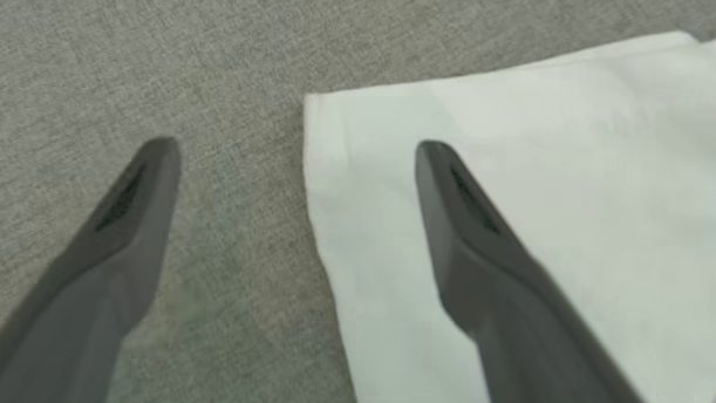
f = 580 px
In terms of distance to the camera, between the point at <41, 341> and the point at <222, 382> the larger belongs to the point at <222, 382>.
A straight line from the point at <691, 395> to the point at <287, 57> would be 12.4 cm long.
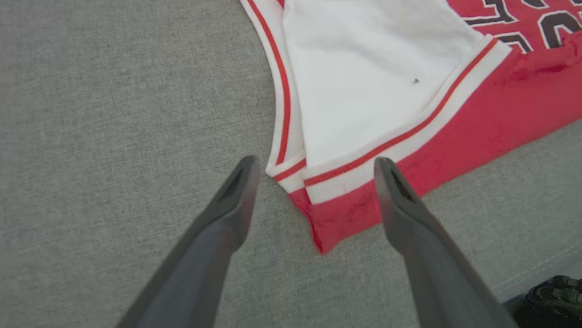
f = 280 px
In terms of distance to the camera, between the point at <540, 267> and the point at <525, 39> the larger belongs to the point at <525, 39>.
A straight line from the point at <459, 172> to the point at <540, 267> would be 8.1 cm long.
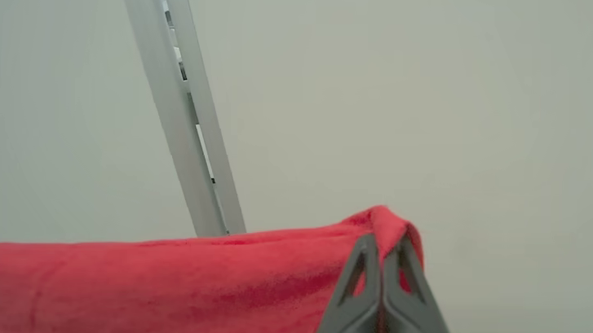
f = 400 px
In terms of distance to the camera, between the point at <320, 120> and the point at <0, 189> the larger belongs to the point at <0, 189>.
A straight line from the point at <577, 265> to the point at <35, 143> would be 79.6 cm long.
